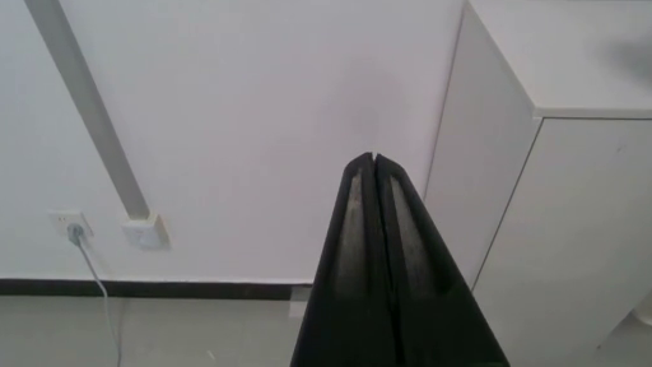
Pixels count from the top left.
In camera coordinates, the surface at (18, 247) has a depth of 939 mm.
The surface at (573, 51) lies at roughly 405 mm from the camera.
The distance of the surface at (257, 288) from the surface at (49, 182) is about 486 mm.
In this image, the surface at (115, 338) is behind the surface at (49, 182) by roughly 188 mm.
